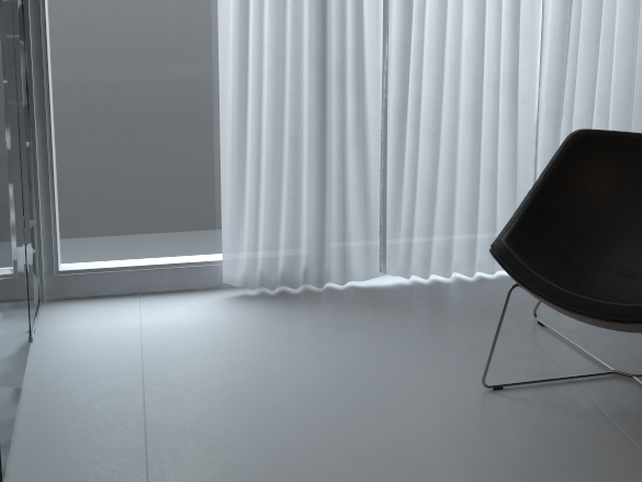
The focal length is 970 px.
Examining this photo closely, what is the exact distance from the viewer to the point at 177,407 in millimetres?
2895

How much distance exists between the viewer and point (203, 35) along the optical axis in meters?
3.48

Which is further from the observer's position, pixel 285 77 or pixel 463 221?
pixel 463 221

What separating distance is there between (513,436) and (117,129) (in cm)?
175

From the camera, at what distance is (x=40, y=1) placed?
3271mm

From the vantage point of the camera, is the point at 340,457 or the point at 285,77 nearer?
the point at 340,457

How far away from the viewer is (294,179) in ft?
11.8

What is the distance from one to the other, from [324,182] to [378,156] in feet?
0.76

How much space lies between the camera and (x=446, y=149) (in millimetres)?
3689

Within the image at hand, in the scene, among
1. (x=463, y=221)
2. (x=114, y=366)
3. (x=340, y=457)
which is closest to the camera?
(x=340, y=457)

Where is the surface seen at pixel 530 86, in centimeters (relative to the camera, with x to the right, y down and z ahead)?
(80, -59, 366)

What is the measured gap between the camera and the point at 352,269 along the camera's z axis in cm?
378

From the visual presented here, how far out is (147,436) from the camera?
275 centimetres

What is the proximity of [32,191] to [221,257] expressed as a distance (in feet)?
2.47

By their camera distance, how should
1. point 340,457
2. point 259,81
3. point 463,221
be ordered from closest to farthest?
point 340,457 → point 259,81 → point 463,221

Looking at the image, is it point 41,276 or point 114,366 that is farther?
point 41,276

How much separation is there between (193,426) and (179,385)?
0.25 m

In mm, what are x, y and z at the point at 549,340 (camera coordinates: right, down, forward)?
(762, 327, 3332)

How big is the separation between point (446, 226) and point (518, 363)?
756 millimetres

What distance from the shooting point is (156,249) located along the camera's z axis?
146 inches

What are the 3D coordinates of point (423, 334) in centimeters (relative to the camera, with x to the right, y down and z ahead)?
(35, 31, 338)

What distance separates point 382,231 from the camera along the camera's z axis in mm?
3730

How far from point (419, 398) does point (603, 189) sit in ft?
3.08
